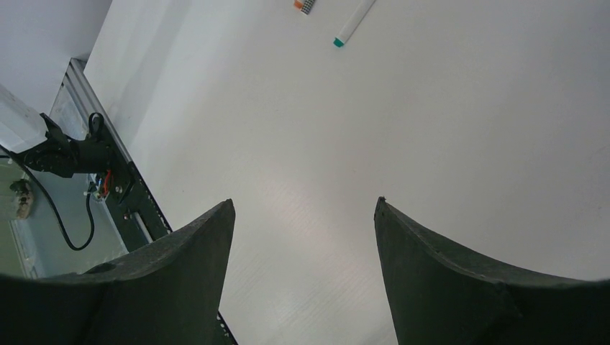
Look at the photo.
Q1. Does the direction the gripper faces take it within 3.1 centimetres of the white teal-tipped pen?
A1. no

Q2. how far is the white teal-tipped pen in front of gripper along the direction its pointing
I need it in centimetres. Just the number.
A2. 25.9

